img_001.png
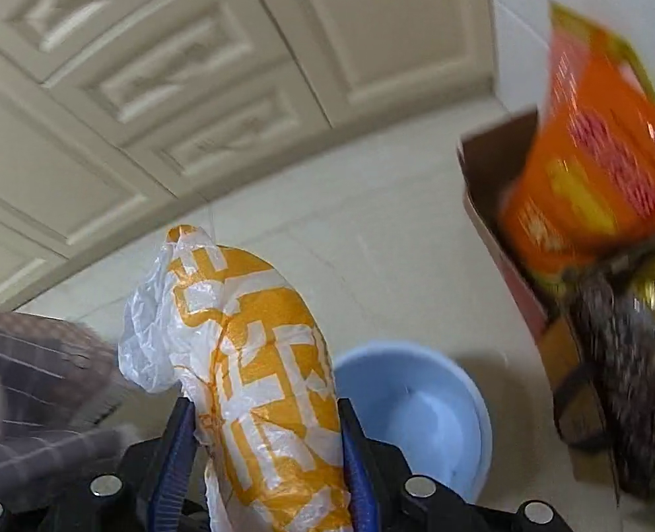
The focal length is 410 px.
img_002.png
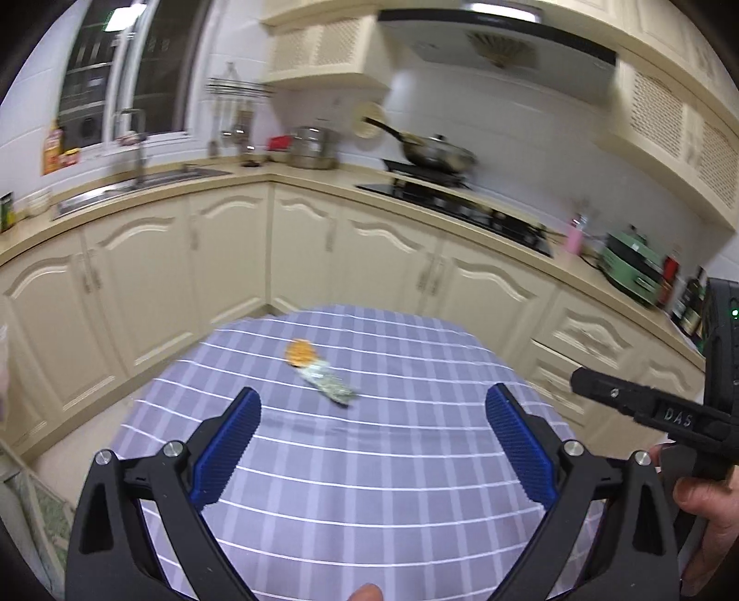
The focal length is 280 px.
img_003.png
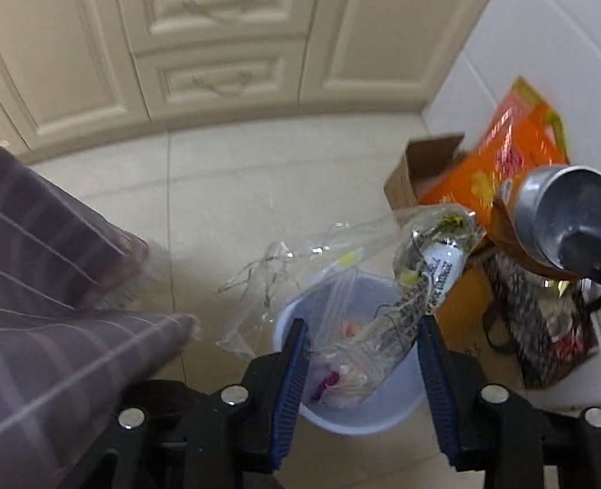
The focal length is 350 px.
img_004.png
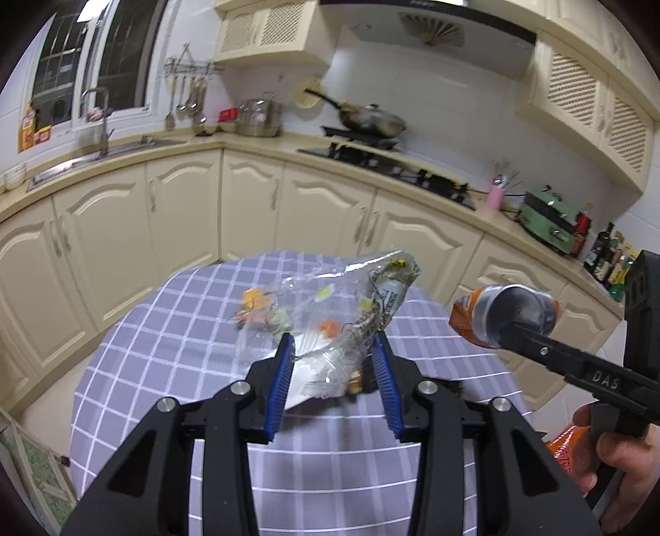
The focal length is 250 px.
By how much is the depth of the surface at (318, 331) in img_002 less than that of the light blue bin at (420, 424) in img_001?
20.6cm
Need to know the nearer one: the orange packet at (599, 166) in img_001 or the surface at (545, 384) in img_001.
the orange packet at (599, 166) in img_001
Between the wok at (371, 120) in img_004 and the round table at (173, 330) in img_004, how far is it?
105.8cm
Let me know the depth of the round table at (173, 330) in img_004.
26.0cm
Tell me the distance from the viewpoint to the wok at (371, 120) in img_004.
93.2cm
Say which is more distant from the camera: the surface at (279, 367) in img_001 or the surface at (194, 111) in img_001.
the surface at (194, 111) in img_001
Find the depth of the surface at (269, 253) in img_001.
89.7cm
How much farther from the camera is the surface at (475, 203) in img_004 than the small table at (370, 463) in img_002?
66.9cm
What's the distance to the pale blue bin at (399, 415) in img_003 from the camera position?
46.0cm
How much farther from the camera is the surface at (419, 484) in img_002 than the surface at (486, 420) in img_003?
17.0cm
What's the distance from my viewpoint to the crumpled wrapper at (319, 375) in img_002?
33.1cm
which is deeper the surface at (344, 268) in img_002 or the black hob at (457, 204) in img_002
the surface at (344, 268) in img_002
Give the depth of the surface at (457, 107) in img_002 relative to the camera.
109.8cm
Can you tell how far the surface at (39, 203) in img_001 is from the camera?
79.2cm
